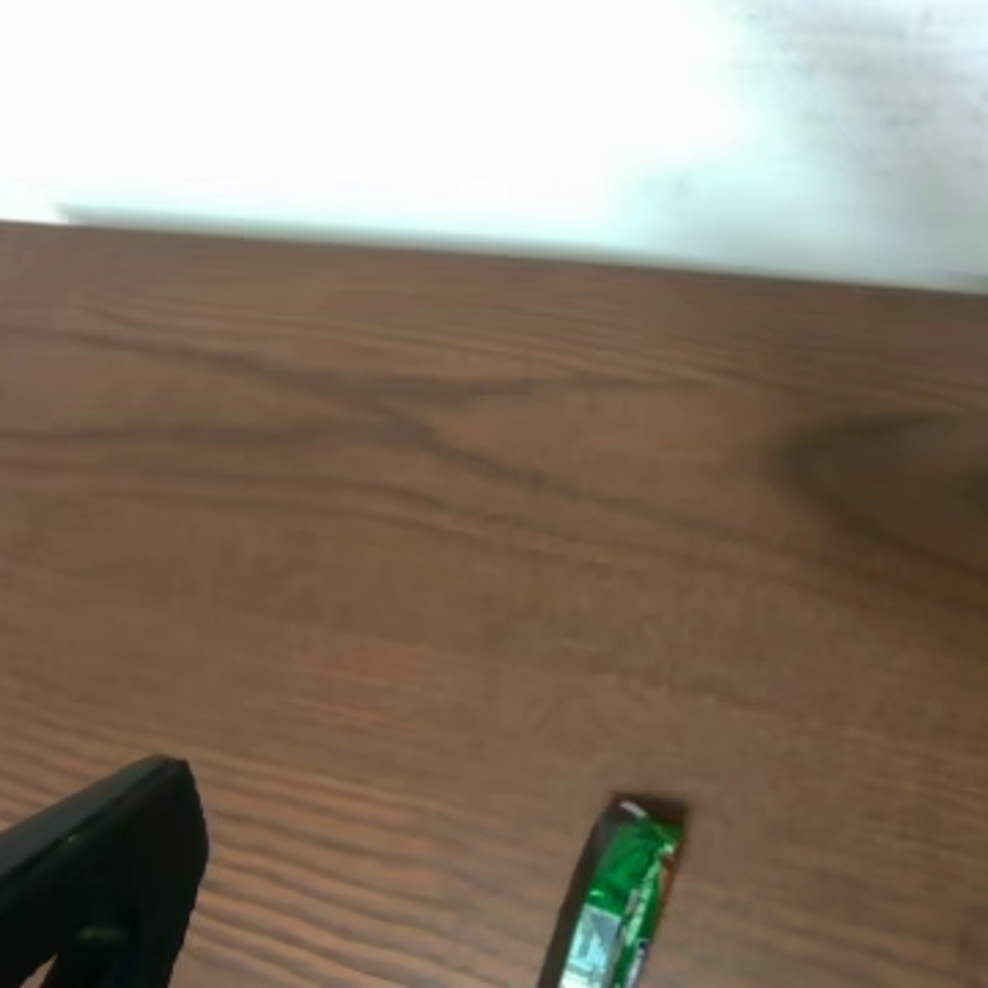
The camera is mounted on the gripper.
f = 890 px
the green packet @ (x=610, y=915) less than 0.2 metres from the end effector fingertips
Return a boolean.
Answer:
false
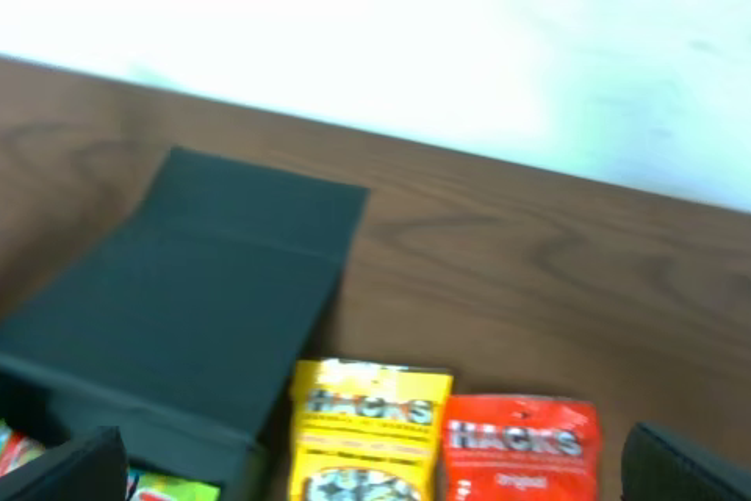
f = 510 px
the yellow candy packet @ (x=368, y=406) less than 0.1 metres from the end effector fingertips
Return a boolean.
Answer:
false
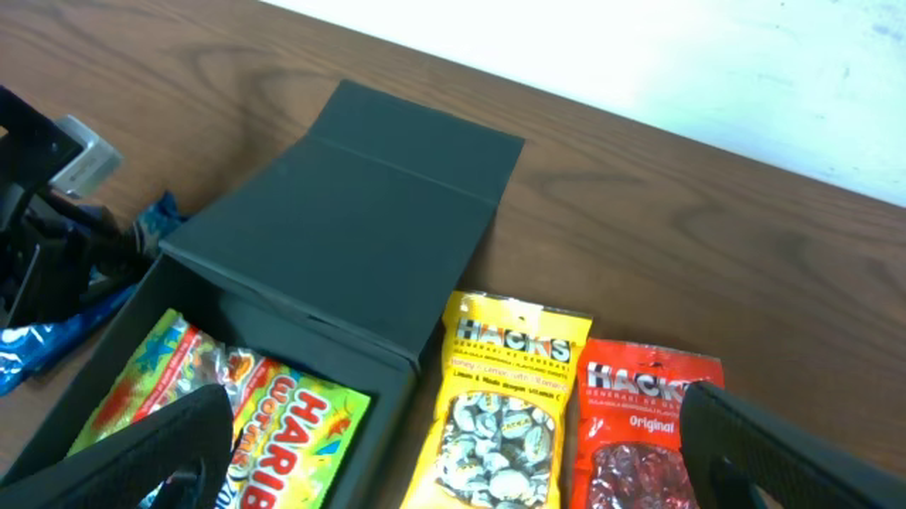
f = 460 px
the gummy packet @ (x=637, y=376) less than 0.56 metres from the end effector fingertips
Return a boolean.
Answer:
true
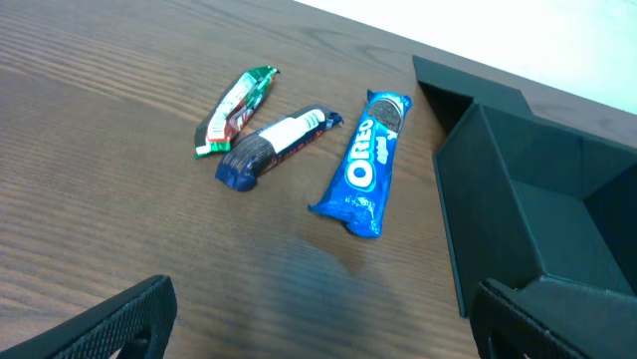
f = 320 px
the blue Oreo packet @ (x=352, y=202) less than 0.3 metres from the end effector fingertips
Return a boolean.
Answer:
true
